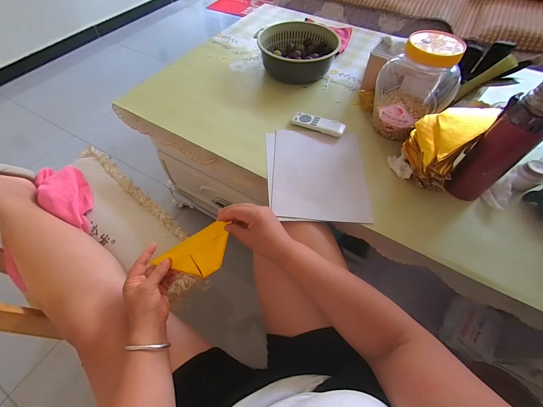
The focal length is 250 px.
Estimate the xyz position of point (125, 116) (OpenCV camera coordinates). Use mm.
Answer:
(-392, -235, 671)

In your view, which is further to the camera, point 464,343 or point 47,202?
point 464,343

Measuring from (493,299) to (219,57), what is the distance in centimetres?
89.7

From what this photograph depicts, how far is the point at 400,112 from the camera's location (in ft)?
1.698

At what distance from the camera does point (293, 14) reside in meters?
0.986

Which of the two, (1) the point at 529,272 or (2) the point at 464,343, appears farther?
(2) the point at 464,343

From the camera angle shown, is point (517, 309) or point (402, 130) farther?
point (402, 130)

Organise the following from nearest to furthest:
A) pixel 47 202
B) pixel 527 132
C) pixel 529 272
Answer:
pixel 527 132
pixel 529 272
pixel 47 202

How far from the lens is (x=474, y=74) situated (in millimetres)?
569

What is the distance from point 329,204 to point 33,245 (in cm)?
60.1

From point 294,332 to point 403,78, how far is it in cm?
60.7

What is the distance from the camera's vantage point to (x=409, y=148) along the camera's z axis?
53.8cm

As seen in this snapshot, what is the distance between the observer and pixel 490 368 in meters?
0.547

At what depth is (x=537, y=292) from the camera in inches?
16.82

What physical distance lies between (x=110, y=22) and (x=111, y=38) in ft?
0.436

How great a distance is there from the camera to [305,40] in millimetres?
793

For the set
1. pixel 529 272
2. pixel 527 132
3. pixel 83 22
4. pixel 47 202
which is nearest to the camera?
pixel 527 132

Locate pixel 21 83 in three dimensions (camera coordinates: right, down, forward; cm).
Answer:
(-166.8, -80.4, 165.3)

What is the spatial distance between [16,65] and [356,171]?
2422 millimetres

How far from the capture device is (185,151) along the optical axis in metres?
0.621

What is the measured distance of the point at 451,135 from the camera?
45.8 centimetres

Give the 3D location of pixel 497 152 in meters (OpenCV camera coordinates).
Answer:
(0.369, -0.083, 0.419)

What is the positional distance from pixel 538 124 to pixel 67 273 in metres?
0.810
